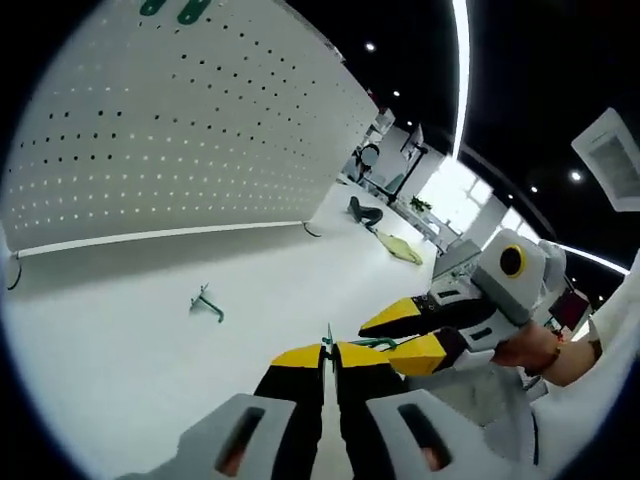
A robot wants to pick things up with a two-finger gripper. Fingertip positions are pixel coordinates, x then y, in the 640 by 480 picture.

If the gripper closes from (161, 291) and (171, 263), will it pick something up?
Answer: No

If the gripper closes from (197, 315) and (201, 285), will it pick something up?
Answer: Yes

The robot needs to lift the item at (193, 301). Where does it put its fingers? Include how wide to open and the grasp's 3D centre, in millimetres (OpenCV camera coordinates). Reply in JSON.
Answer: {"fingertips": [[200, 281], [204, 320]], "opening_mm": 61, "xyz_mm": [-155, 68, 227]}

